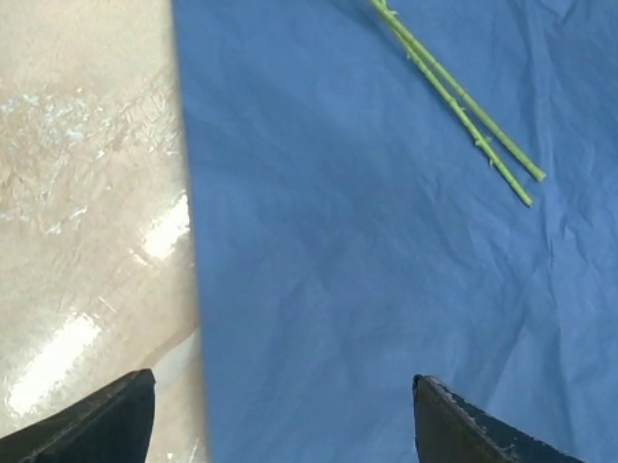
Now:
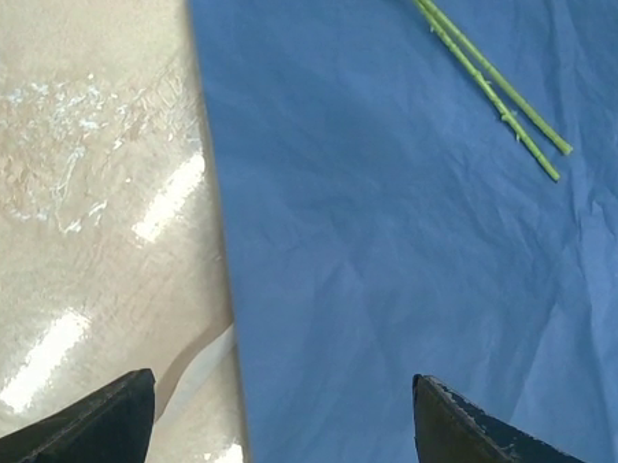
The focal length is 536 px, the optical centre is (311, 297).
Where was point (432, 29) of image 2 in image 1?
[408, 57]
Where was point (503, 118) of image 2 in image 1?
[477, 143]
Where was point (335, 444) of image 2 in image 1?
[293, 450]
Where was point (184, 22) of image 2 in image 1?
[170, 43]
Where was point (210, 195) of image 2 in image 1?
[185, 205]
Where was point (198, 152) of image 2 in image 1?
[176, 164]
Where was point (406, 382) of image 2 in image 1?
[369, 394]
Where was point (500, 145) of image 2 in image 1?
[474, 169]
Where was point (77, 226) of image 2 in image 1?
[57, 229]
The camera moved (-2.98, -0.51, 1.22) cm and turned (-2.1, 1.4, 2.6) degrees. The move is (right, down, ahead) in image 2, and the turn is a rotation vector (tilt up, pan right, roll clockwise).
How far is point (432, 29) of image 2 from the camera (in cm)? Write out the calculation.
Match in image 1: (408, 57)
Lens distortion: small
Corrected for the turn = (408, 57) rotated by (2.1, -1.4, -2.6) degrees = (385, 30)
Disparity in x = 385 - 432 = -47 px
Pixels from centre = 385 - 311 = 74 px
Depth = (focal length * move right - pixels from centre * move ahead) / disparity = (536 * (-2.98) - 74 * 1.22) / (-47) = (-1597.28 - 90.28) / (-47) = -1687.56 / (-47) = 35.9 cm
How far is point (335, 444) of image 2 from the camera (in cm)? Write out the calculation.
Match in image 1: (293, 450)
Lens distortion: small
Corrected for the turn = (293, 450) rotated by (2.1, -1.4, -2.6) degrees = (287, 430)
Disparity in x = 287 - 335 = -48 px
Pixels from centre = 287 - 311 = -24 px
Depth = (focal length * move right - pixels from centre * move ahead) / disparity = (536 * (-2.98) - (-24) * 1.22) / (-48) = (-1597.28 - (-29.28)) / (-48) = -1568 / (-48) = 32.7 cm
